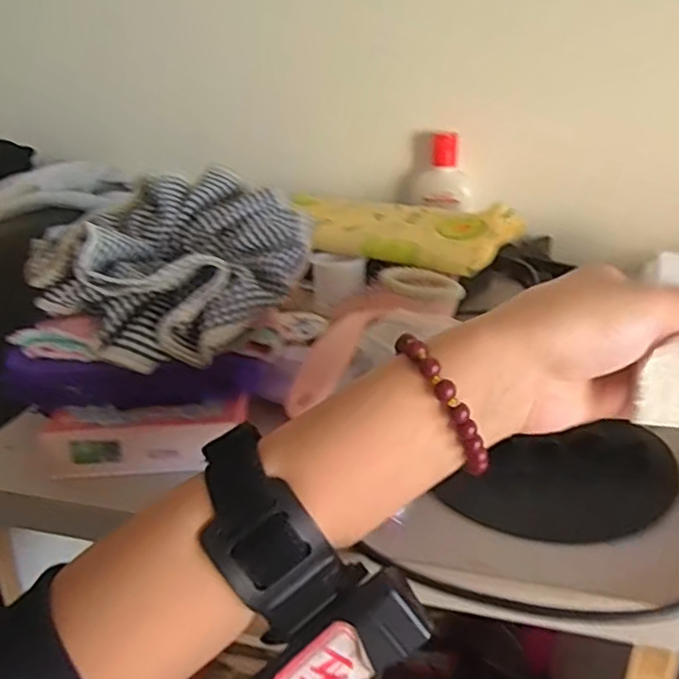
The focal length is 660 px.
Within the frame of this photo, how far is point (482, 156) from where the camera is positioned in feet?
2.23

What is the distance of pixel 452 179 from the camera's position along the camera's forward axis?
61.4 centimetres

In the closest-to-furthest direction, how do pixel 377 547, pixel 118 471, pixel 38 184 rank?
pixel 377 547 < pixel 118 471 < pixel 38 184

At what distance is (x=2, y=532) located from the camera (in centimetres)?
36.0

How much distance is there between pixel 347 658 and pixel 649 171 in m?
0.56

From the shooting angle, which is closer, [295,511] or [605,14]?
[295,511]

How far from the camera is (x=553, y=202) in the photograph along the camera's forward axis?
666mm

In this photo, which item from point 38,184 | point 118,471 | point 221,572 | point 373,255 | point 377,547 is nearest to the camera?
point 221,572

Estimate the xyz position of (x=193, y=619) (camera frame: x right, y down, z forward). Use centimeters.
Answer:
(-5.0, 9.6, 22.5)

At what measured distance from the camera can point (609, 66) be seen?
0.62 meters

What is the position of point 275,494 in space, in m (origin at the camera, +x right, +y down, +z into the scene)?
(-0.022, 0.054, 0.231)

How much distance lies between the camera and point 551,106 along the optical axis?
648 mm

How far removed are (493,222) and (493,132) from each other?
0.19 metres

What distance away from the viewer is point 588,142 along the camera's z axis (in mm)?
643

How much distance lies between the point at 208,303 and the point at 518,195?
1.456 ft

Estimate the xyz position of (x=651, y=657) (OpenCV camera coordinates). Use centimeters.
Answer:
(13.4, 13.7, 28.2)

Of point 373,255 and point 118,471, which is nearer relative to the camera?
point 118,471

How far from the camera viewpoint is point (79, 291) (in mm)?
351

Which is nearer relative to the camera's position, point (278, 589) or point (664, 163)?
point (278, 589)

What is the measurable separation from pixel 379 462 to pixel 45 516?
21.0 centimetres

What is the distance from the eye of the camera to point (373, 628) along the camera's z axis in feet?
0.78

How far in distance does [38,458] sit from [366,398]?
19.1 centimetres
